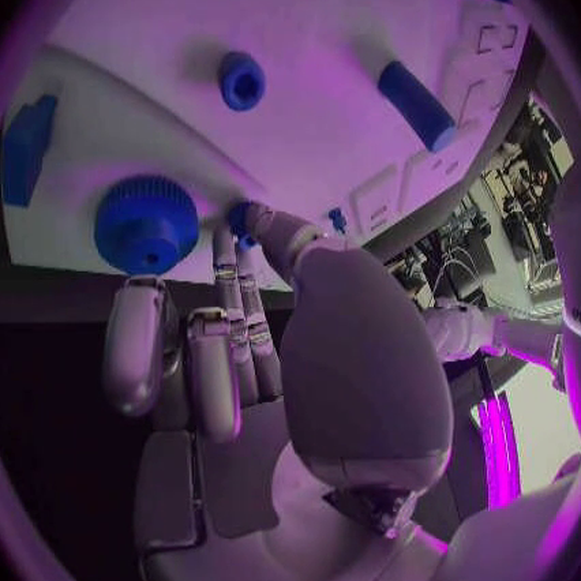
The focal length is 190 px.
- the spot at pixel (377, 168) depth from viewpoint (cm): 14.1
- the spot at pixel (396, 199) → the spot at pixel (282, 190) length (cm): 16.1
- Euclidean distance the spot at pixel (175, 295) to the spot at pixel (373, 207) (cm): 23.3
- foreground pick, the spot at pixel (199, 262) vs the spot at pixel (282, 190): spot at pixel (282, 190)
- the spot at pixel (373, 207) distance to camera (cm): 18.9
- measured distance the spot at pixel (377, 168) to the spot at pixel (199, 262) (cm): 17.1
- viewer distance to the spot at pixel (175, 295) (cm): 17.8
